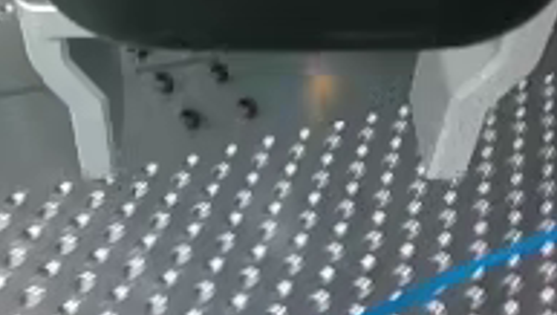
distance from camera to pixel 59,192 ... 361mm.
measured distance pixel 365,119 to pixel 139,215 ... 134mm.
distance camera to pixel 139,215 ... 357mm.
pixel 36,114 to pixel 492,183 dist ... 212mm.
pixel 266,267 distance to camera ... 348mm.
